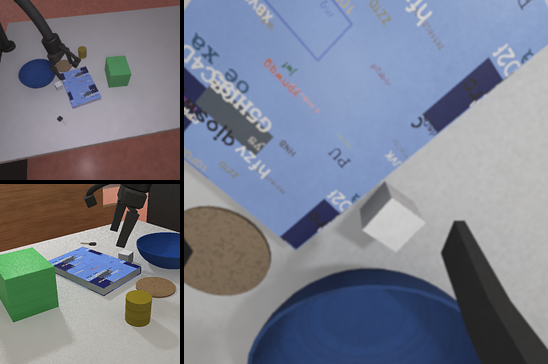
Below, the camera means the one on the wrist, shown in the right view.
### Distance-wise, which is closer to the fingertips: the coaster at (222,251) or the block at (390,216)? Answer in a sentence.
It's the block that's closer.

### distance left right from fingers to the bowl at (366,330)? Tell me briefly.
From here, 3.1 centimeters right.

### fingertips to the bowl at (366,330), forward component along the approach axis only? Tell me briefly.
3.1 centimeters in the pointing direction.

